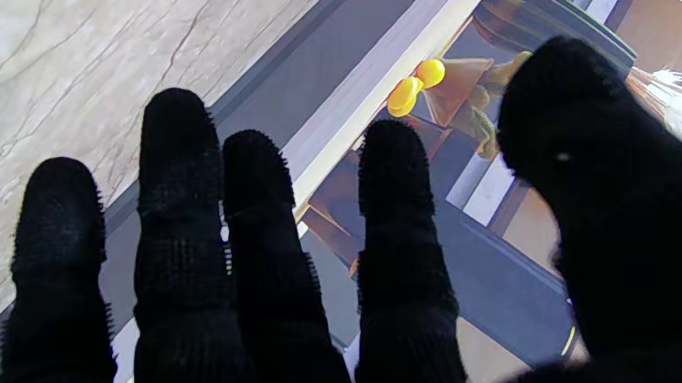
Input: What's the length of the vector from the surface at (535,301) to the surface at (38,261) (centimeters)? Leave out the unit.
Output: 43.9
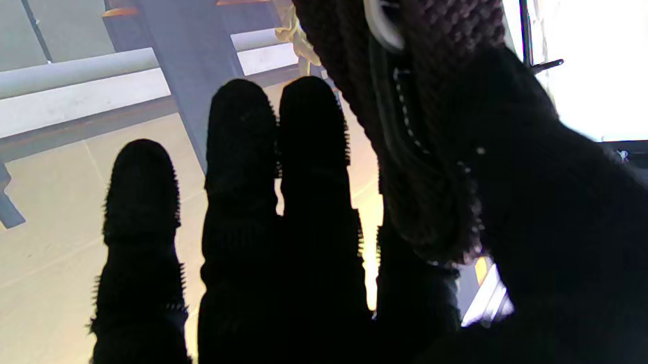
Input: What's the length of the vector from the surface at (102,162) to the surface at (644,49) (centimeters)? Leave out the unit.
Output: 419.3
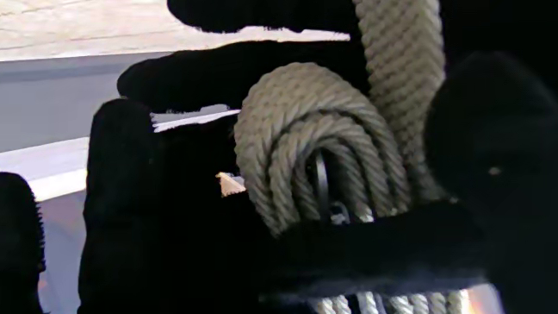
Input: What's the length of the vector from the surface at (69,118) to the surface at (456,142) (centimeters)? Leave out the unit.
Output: 44.6
